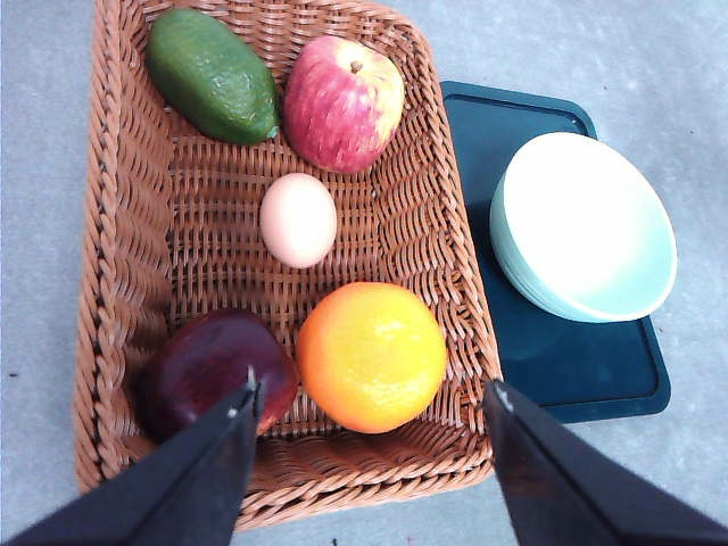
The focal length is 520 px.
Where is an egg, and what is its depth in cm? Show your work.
Location: (297, 207)
Edges: (298, 173), (298, 267)
Span in the image = 267 − 173 = 94 px
Actual span ≈ 5.6 cm
Distance = focal length × actual span ÷ span in the image = 520 × 5.6 ÷ 94 = 31.0 cm
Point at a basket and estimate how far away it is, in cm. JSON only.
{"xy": [175, 253], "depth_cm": 29.0}
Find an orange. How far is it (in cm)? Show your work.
Location: (370, 347)
Edges: (319, 303), (424, 407)
Span in the image = √((424 − 319)² + (407 − 303)²) = 148 px
Actual span ≈ 7.4 cm
Distance = focal length × actual span ÷ span in the image = 520 × 7.4 ÷ 148 = 26.0 cm
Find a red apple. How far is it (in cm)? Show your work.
Location: (345, 91)
Edges: (312, 163), (369, 48)
Span in the image = √((369 − 312)² + (163 − 48)²) = 128 px
Actual span ≈ 7.7 cm
Distance = focal length × actual span ÷ span in the image = 520 × 7.7 ÷ 128 = 31.3 cm
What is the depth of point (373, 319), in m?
0.25
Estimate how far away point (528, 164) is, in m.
0.37
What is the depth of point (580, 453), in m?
0.09
